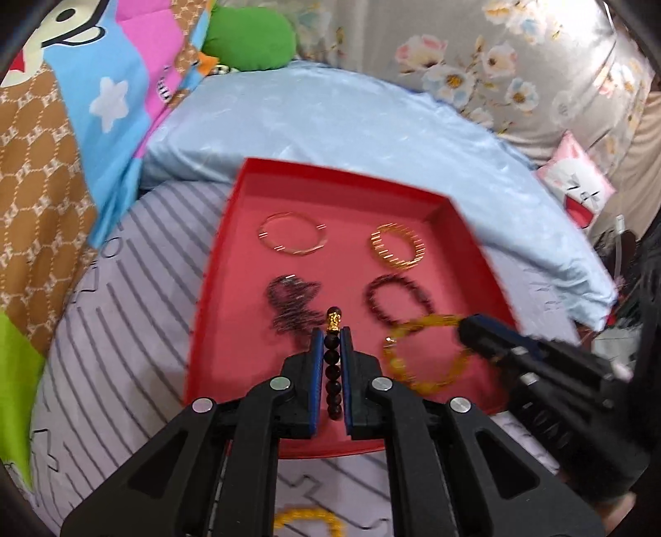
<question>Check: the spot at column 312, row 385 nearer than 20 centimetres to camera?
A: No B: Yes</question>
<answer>B: Yes</answer>
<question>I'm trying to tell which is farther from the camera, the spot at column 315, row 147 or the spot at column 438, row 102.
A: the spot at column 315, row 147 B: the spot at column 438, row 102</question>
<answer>B: the spot at column 438, row 102</answer>
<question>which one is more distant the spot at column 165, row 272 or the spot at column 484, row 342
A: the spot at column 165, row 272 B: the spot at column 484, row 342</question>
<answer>A: the spot at column 165, row 272</answer>
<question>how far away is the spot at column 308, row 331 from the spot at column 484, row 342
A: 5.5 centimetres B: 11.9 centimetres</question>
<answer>B: 11.9 centimetres</answer>
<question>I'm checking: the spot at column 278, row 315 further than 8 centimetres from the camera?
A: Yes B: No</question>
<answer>A: Yes</answer>
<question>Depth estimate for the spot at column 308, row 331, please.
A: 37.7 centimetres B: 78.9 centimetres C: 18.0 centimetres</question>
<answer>C: 18.0 centimetres</answer>
